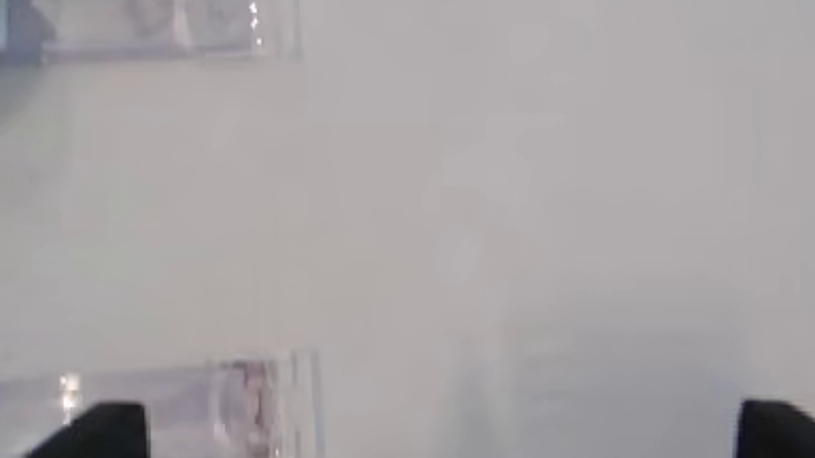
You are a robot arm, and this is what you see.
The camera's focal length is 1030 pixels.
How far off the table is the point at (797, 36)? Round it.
Approximately 0 cm.
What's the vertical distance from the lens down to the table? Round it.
Approximately 37 cm.
